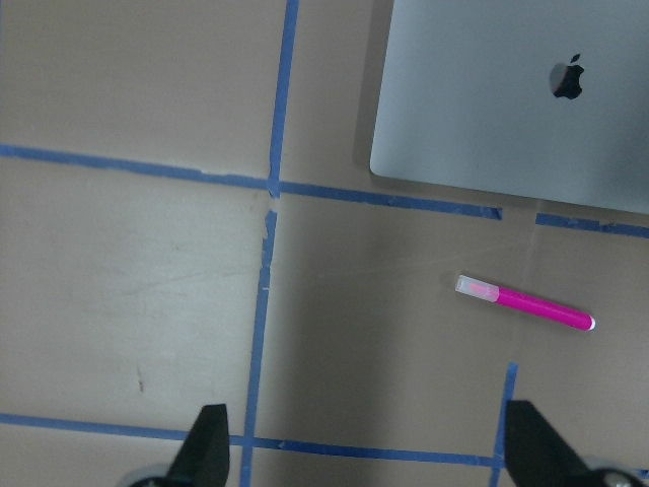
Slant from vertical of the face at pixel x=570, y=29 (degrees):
89
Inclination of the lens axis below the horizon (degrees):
81
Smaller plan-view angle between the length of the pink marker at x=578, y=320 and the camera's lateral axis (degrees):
17
